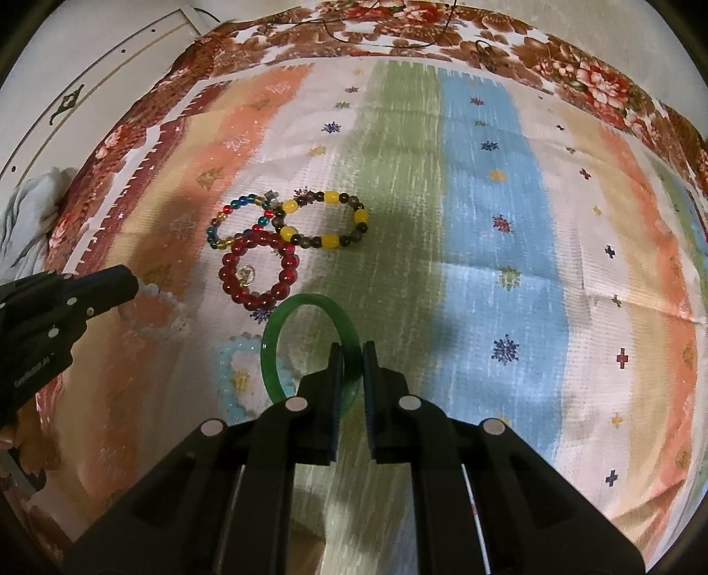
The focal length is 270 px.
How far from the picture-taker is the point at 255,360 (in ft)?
0.624

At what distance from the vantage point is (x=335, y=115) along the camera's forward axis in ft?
0.987

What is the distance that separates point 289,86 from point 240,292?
0.361 meters

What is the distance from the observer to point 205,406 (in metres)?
0.176

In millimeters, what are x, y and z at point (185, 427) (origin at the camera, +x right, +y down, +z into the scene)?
(-137, 114, 168)

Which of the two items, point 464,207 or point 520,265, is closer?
point 520,265

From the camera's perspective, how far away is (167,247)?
241 mm

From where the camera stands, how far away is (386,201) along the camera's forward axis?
0.779ft

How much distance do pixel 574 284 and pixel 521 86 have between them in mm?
415

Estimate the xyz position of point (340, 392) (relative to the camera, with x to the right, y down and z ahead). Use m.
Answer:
(-0.005, 0.038, 0.093)

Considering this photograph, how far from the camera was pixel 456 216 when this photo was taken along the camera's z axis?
0.740 ft

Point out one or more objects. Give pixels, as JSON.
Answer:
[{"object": "smooth green bangle", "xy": [279, 320]}]

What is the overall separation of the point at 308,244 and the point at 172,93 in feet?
2.078

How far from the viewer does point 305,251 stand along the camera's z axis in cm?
22.3

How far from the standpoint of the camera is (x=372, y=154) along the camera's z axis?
0.263 metres

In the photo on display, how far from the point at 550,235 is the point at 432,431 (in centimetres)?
23.8

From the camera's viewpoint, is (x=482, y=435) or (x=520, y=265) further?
(x=520, y=265)

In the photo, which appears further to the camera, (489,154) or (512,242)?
(489,154)
